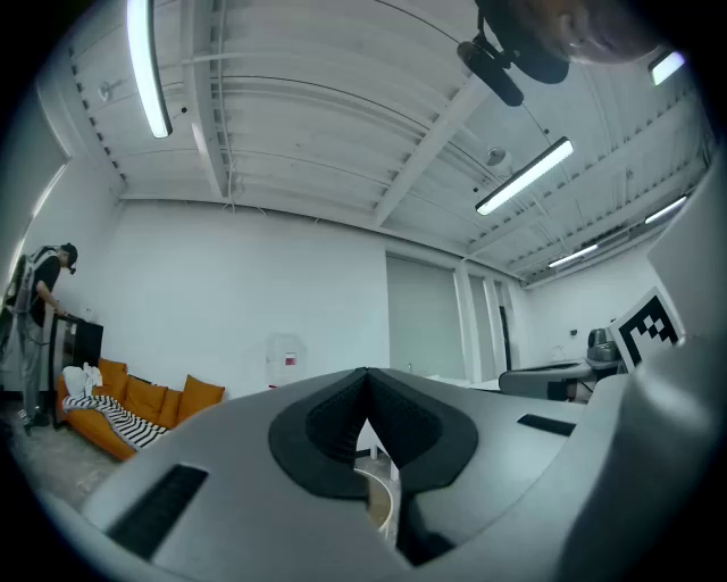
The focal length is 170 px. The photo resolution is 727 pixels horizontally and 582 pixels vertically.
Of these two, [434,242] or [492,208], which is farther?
[434,242]

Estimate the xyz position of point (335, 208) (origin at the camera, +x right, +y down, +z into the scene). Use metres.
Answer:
(-0.363, -0.987, 2.075)

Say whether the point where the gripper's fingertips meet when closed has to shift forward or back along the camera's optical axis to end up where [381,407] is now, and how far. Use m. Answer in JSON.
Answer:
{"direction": "back", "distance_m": 0.019}

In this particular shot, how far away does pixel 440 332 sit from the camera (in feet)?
8.27

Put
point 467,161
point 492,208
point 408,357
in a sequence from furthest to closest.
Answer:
point 408,357 > point 492,208 > point 467,161

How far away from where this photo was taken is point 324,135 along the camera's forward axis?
4.039 feet

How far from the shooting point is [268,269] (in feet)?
5.52

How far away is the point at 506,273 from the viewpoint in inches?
150.02

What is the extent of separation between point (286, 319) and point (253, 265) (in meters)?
0.69

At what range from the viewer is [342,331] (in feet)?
5.86

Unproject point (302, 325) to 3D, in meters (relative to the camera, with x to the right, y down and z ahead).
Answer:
(-0.617, 0.406, 1.646)

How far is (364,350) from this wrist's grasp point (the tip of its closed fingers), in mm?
1820

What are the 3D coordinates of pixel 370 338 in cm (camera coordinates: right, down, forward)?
(7.7, 59.6, 188.4)

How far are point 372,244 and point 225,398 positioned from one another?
7.921 feet

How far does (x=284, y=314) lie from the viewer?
1.61 m

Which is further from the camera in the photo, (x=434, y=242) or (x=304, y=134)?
(x=434, y=242)

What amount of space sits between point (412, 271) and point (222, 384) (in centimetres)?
283.4

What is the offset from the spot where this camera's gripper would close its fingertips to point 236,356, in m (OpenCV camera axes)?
(-1.181, 0.603, 1.194)

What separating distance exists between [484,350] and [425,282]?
6.215 ft

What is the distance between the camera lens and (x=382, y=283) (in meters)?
2.19

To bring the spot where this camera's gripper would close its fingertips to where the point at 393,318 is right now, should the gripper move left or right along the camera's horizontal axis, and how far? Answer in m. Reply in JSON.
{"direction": "right", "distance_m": 0.389}

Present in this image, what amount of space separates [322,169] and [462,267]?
2.93 m

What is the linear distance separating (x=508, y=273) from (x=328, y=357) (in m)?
4.62

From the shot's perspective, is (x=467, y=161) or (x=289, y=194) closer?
(x=467, y=161)

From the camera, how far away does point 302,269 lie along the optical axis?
1.83 m

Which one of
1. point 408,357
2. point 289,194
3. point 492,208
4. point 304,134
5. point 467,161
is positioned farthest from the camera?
point 408,357

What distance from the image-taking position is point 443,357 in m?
2.39
